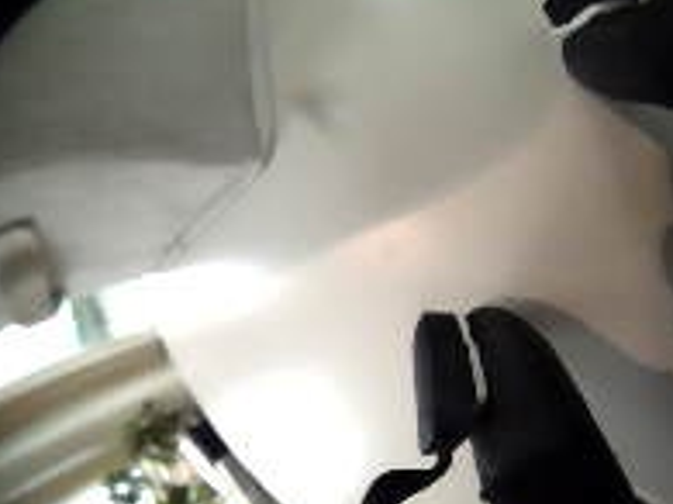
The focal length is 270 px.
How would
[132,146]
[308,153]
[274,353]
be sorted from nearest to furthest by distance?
[132,146] < [308,153] < [274,353]

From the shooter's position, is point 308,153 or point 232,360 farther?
point 232,360

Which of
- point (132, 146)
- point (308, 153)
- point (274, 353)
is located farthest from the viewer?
point (274, 353)

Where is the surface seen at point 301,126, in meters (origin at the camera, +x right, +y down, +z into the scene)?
(-0.009, -0.034, 0.068)

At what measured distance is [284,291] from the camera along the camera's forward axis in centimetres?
8.6

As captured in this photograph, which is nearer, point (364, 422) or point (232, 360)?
point (364, 422)

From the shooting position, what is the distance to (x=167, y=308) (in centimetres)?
15.9

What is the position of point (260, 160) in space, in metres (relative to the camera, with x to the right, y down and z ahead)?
(-0.021, -0.025, 0.071)

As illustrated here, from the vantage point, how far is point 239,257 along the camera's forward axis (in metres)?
0.10

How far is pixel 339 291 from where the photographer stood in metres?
0.07

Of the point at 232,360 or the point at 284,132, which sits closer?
the point at 284,132

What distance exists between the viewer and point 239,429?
5.36 inches

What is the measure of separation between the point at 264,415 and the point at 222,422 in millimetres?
69

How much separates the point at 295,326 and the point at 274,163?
5.2 centimetres

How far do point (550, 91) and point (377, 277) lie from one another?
55 mm

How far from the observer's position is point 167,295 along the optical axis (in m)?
0.15

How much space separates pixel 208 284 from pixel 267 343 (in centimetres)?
4.2

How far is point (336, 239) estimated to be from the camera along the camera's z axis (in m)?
0.07

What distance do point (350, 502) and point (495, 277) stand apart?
0.12 meters

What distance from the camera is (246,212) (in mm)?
88

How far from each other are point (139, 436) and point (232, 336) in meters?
1.55

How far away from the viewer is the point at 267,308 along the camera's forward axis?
0.304ft

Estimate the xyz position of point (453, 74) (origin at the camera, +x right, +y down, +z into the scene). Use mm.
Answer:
(23, -36, 45)
